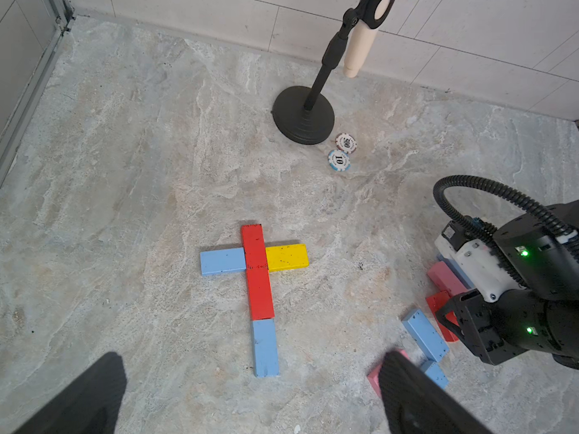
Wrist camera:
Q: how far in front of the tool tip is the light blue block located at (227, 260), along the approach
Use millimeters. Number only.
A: 235
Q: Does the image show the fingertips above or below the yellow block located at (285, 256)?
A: Below.
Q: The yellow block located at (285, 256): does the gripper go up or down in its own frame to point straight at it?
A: down
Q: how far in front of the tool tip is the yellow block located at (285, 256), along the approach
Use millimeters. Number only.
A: 248
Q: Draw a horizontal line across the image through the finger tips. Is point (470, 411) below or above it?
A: Below.
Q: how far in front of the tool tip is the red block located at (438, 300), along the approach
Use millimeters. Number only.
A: 238
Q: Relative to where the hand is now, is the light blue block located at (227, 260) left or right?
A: left
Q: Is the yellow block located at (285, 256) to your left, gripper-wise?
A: No.
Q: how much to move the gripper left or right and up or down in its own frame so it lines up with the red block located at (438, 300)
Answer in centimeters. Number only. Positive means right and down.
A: (26.9, 21.4)
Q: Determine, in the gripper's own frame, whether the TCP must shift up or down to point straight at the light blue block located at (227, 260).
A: down
